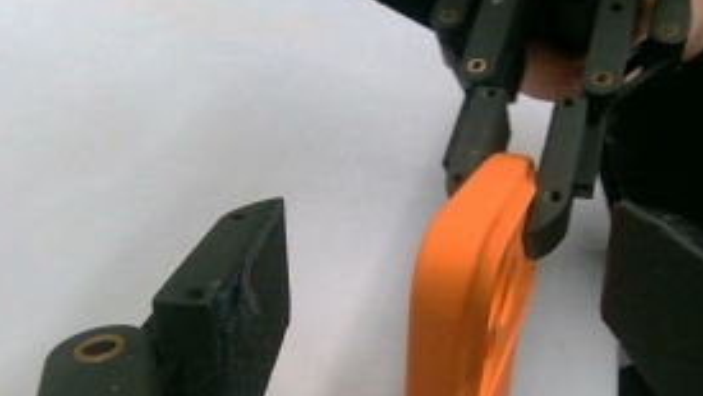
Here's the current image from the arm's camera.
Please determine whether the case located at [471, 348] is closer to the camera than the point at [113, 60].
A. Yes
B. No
A
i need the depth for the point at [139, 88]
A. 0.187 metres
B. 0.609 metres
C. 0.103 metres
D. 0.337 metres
D
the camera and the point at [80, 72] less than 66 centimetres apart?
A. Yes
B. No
A
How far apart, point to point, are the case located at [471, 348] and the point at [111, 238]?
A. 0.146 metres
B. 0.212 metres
B
